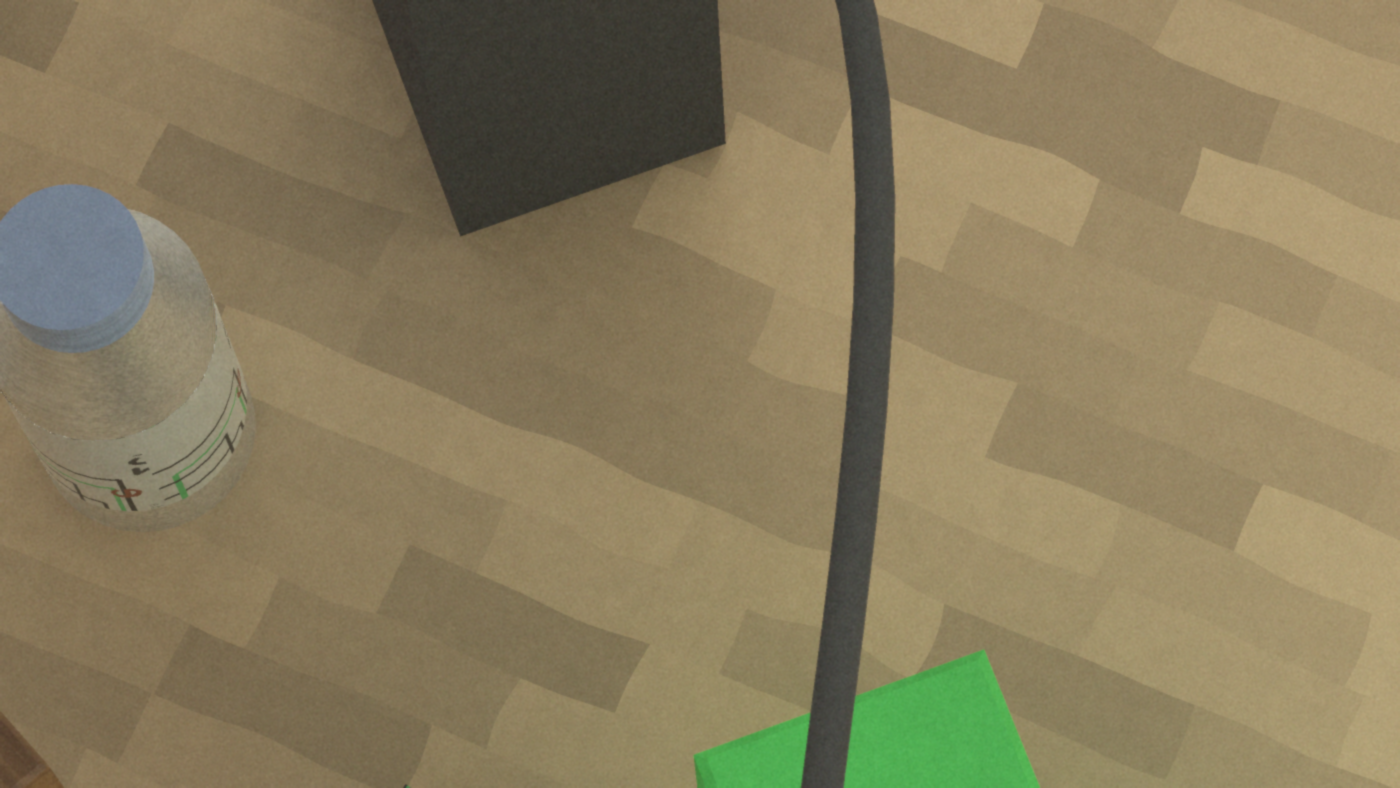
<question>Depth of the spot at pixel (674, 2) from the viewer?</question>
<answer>About 83.6 centimetres.</answer>
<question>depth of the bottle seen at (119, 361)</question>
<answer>About 81.2 centimetres.</answer>
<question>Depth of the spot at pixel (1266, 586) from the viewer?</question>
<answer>About 87.9 centimetres.</answer>
